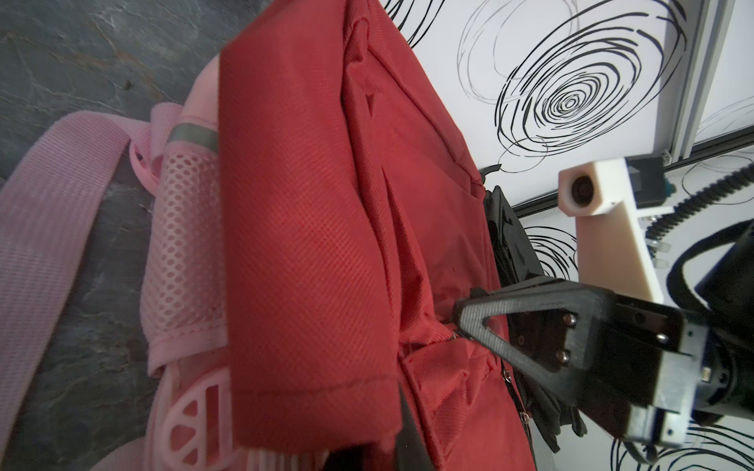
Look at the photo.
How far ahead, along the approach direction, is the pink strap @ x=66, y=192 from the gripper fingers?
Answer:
About 4.4cm.
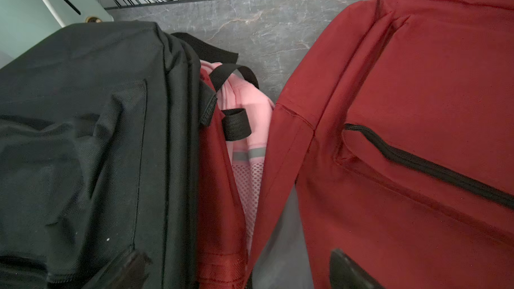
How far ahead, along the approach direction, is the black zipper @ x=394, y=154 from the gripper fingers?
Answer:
About 9.7cm.
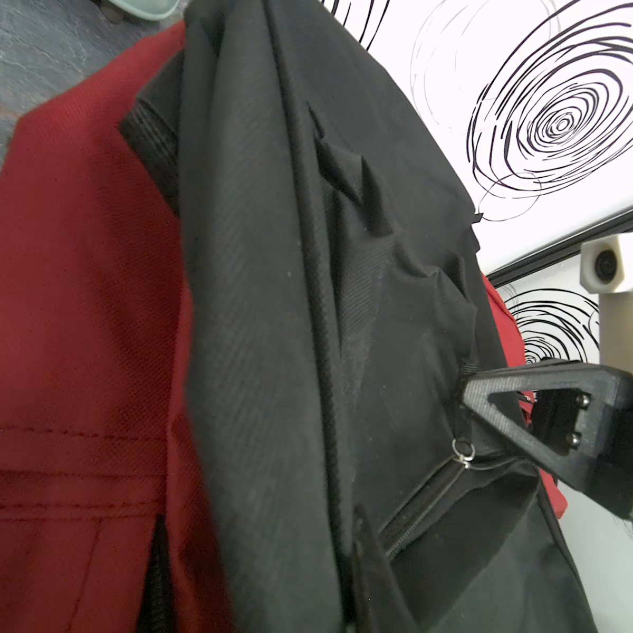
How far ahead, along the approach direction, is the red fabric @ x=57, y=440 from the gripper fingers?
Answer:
About 1.2cm.
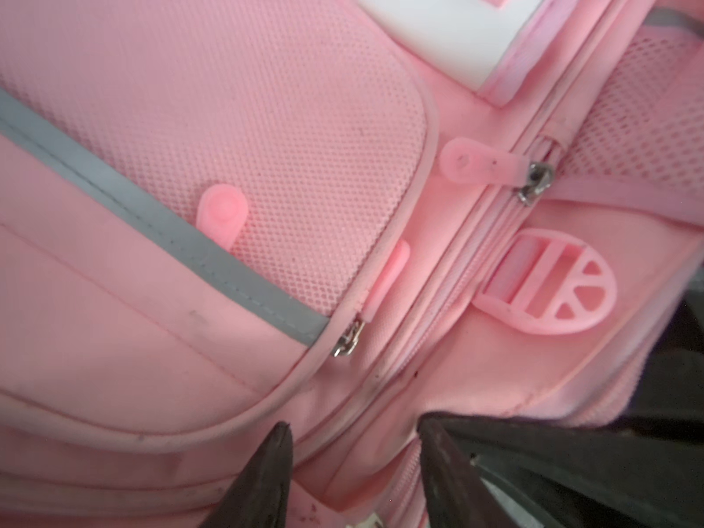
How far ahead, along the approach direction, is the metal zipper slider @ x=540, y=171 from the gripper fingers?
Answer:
About 4.0cm.
